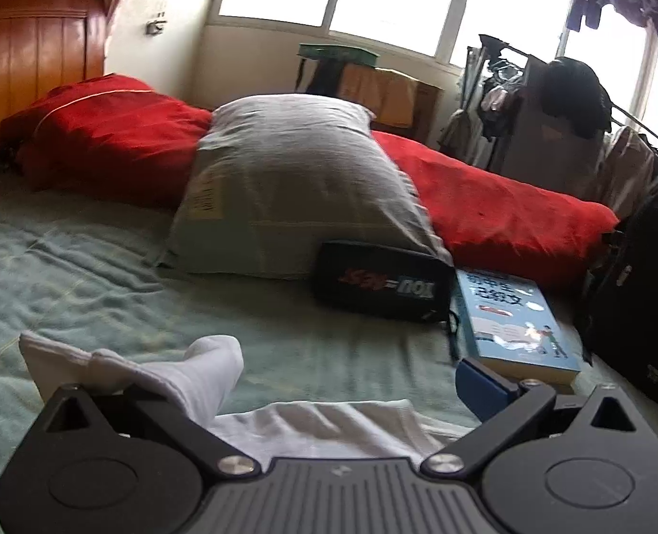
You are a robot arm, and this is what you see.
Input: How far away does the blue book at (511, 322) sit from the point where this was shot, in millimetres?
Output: 508
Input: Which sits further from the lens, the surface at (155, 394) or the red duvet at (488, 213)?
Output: red duvet at (488, 213)
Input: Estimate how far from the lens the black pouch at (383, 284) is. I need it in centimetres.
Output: 49.2
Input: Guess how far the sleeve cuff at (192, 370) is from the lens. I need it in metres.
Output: 0.110
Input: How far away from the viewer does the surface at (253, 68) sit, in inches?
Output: 79.1
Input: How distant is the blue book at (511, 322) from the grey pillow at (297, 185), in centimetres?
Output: 39.8
